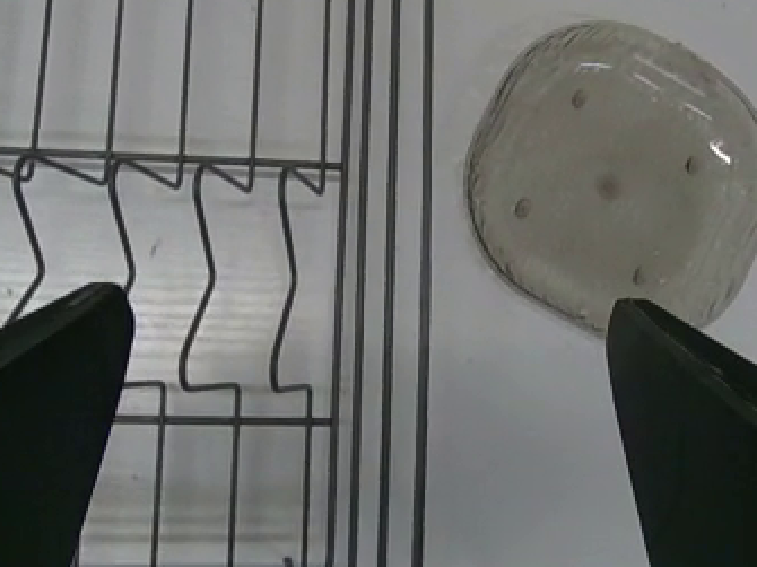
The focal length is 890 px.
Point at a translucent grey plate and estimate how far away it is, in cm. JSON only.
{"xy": [618, 172], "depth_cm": 42.9}
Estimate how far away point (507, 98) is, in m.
0.422
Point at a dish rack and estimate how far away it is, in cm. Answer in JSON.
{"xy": [80, 14], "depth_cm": 40.3}
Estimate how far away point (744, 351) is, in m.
0.426
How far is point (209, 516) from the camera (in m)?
0.376
